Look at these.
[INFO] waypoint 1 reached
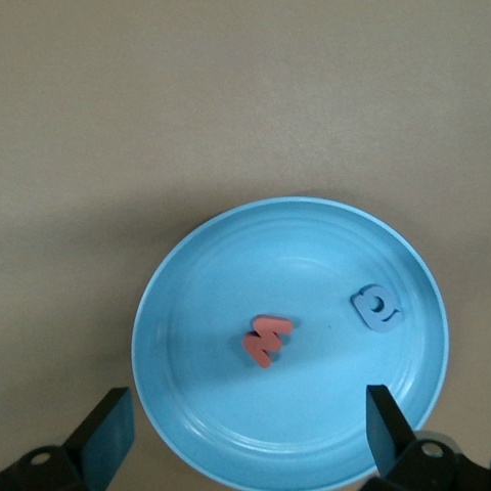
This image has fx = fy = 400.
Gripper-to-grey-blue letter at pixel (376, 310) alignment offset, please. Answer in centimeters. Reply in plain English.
I'd say 8 centimeters right and 1 centimeter up.
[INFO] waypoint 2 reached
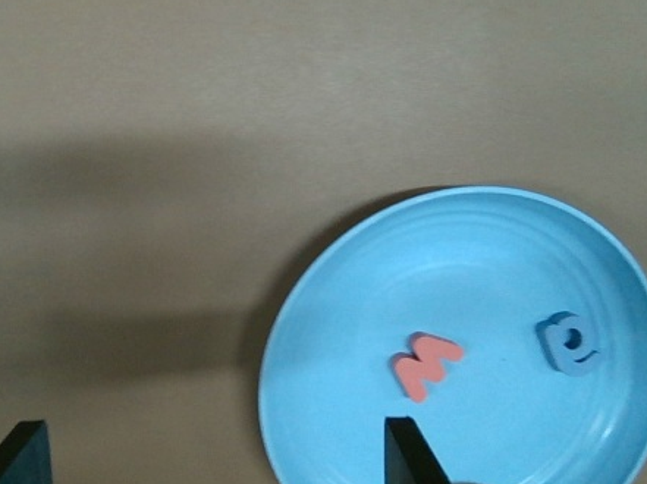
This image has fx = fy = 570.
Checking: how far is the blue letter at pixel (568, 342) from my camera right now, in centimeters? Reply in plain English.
Roughly 29 centimeters.
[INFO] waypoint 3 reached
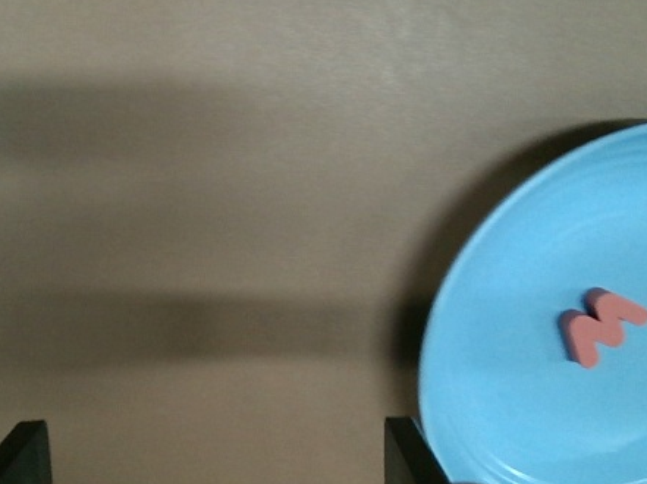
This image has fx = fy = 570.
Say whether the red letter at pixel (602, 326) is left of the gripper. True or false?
false
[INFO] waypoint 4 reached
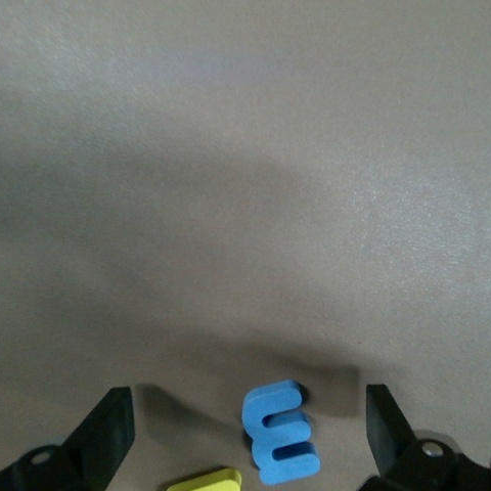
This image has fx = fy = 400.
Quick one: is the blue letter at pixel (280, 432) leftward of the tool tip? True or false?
false
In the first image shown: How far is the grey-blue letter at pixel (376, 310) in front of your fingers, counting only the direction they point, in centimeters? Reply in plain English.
The grey-blue letter at pixel (376, 310): 10 centimeters.
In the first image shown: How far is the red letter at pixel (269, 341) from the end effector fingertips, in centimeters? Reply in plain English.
I estimate 9 centimeters.
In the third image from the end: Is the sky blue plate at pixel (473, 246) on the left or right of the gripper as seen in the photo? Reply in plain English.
Right, as far as I can tell.
